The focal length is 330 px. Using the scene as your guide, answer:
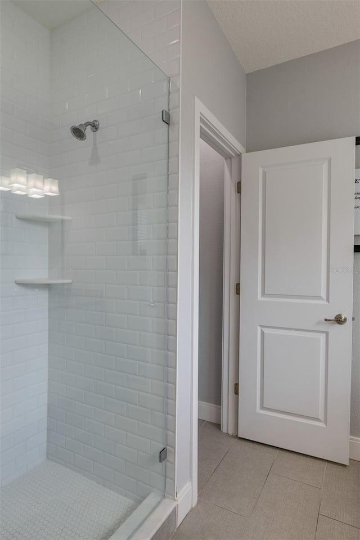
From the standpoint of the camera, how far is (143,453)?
5.26ft

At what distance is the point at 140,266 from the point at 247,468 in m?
1.47

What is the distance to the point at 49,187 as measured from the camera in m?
1.54

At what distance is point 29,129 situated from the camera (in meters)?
1.53

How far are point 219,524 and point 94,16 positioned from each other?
2.53 metres

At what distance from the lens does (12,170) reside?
1.46m

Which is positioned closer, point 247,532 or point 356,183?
point 247,532

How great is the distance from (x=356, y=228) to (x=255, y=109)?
1.16m

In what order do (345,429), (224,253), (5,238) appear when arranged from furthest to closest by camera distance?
(224,253), (345,429), (5,238)

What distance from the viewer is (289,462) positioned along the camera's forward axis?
2.11 m

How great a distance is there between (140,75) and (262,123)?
121cm

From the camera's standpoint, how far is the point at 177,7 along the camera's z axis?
1.60m

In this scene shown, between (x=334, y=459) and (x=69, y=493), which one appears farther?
(x=334, y=459)

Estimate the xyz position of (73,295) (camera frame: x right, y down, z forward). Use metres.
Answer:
(-0.52, 0.12, 1.59)

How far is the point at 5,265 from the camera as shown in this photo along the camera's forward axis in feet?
4.68

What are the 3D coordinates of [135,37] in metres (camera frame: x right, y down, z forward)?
(-0.24, -1.23, 1.72)

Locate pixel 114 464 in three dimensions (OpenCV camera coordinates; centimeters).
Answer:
(-32, 95, 160)

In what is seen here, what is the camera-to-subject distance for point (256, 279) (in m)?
2.34

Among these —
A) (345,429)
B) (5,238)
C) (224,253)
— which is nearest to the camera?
(5,238)

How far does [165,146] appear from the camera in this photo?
1625 mm

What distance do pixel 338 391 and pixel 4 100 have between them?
8.01 feet

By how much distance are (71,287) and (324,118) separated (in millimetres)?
1999

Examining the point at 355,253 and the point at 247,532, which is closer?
the point at 247,532
